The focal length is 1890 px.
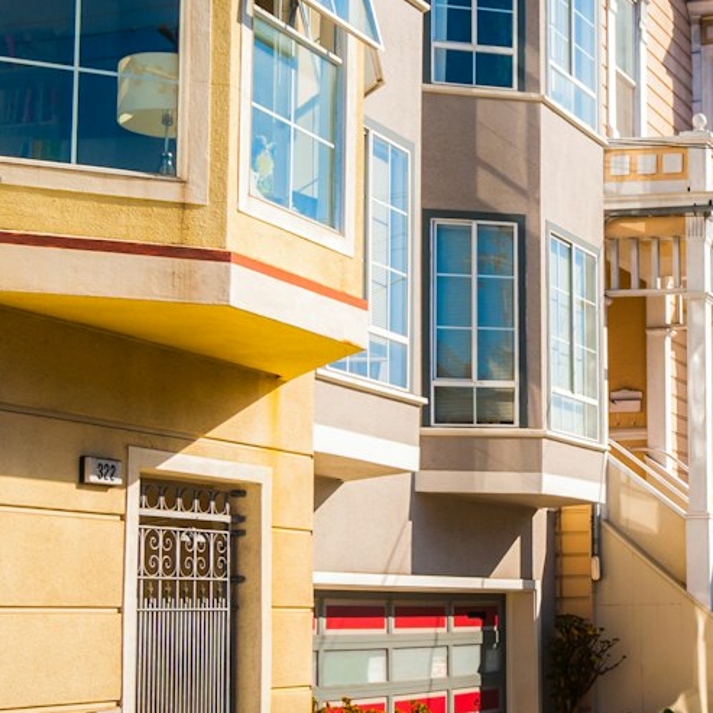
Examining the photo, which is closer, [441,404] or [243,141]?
[243,141]

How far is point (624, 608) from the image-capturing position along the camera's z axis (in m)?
20.5

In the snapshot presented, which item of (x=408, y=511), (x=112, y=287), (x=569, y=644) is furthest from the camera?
(x=569, y=644)

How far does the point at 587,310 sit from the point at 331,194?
8.45 m

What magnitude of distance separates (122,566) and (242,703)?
1.63m

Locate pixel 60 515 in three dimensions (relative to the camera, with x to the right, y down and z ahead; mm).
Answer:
(-1416, 762, 9110)

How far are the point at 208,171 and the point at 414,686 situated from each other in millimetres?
8738

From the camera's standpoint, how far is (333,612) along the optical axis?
15.5 m

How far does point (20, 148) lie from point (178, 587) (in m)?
2.74

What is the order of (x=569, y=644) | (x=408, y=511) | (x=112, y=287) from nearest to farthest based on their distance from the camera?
(x=112, y=287) → (x=408, y=511) → (x=569, y=644)

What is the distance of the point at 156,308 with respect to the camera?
895 cm

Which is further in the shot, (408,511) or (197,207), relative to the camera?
(408,511)

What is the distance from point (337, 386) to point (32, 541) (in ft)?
17.3

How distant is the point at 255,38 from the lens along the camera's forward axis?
32.0ft

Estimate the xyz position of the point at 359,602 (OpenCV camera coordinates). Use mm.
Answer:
(25, 2077, 15961)

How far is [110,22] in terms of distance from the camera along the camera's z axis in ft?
30.0

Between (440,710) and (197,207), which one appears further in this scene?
(440,710)

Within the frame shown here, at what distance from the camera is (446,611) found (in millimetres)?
17773

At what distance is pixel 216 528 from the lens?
10.7 metres

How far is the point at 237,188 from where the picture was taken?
9261 mm

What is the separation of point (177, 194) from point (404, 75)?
278 inches

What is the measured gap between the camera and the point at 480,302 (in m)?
17.3

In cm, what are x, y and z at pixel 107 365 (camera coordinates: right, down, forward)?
(-123, 4, 946)
